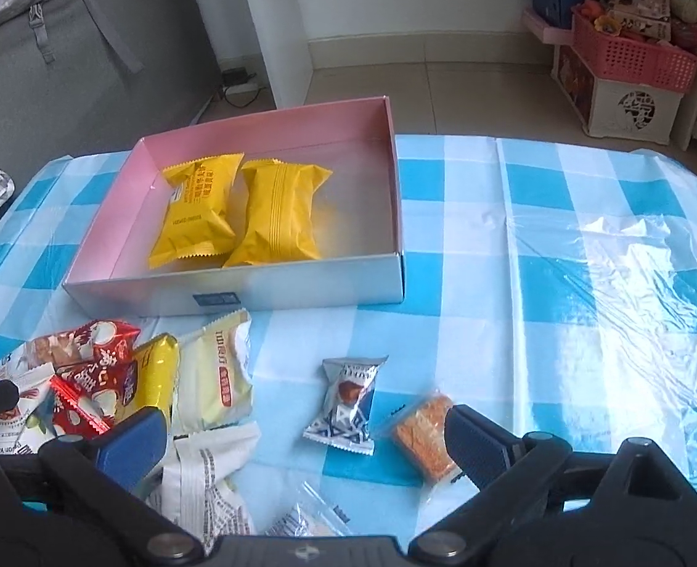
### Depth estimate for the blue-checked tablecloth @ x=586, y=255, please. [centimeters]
31.5 centimeters.

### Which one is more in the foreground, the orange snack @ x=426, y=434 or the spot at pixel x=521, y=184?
The orange snack @ x=426, y=434.

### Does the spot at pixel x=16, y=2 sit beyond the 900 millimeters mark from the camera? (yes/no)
No.

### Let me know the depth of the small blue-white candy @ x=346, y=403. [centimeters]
24.7 centimeters.

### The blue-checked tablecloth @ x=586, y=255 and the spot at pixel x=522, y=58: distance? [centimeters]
112.5 centimeters.

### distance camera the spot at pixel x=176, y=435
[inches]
9.1 inches.

